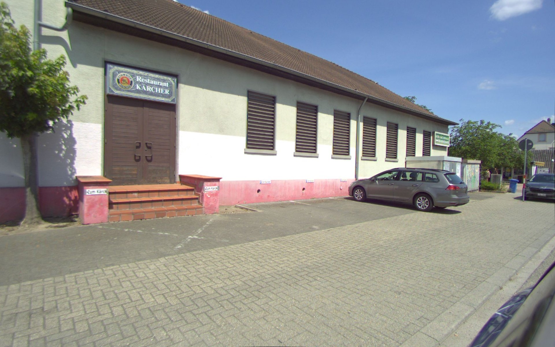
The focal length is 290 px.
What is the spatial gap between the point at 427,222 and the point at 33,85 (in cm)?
924

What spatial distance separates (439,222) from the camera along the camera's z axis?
792 centimetres

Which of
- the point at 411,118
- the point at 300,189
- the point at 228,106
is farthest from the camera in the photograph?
the point at 411,118

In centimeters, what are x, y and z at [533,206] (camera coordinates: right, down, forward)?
(1101, 148, 1217)

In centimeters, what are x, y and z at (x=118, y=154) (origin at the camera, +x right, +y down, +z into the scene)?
(-419, -41, 776)

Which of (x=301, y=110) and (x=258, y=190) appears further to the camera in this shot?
(x=301, y=110)

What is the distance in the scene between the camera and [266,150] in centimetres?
1086

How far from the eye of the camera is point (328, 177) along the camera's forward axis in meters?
13.1

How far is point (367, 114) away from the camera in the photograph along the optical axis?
15098mm

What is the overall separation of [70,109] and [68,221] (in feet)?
7.97

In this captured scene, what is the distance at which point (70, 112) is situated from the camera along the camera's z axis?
22.0 ft

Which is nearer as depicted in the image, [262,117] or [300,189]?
[262,117]

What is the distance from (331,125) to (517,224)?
7486 millimetres

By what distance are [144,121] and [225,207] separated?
3.61 meters

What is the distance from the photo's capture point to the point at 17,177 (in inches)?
254

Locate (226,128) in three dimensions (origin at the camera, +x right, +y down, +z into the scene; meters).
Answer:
(-1.61, -1.35, 9.76)

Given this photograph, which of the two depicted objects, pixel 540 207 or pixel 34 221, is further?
pixel 540 207

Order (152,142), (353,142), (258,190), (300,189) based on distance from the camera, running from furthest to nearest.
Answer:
(353,142) > (300,189) > (258,190) > (152,142)

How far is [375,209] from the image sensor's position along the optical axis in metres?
9.94

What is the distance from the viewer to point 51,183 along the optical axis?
6.82 metres

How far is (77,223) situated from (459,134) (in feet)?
102

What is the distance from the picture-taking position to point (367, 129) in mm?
15331

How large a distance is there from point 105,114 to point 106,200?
2.65 meters
